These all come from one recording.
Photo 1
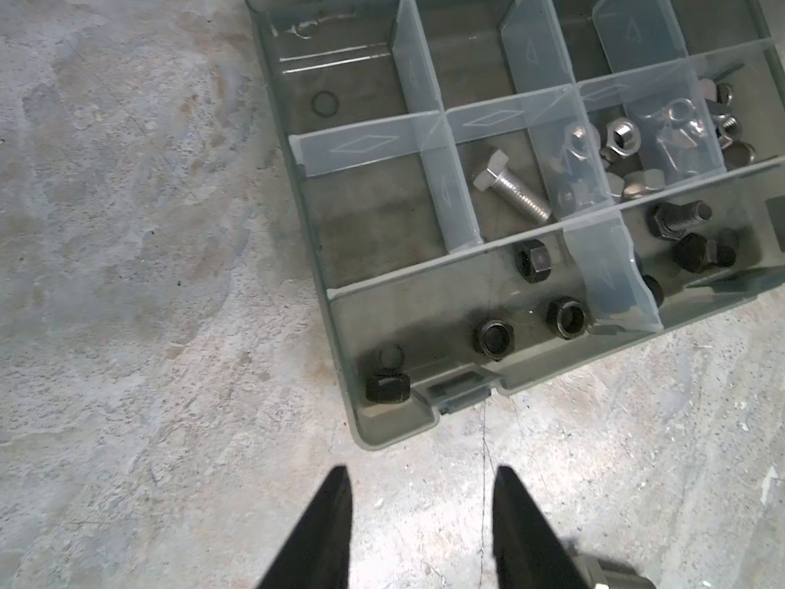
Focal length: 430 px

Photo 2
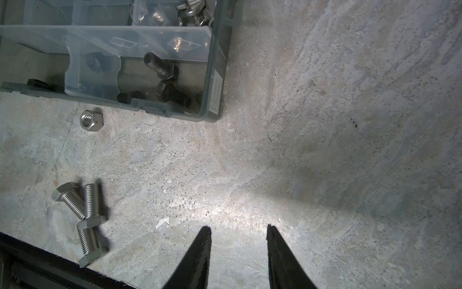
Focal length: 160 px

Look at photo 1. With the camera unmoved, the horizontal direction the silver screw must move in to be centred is left.
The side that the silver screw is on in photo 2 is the left.
